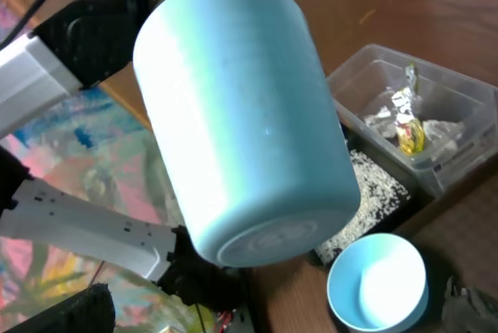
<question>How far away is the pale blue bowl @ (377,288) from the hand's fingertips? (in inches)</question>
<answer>14.6in</answer>
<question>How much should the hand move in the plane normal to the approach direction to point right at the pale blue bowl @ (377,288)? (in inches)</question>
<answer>right: 5.2in, down: 8.8in</answer>
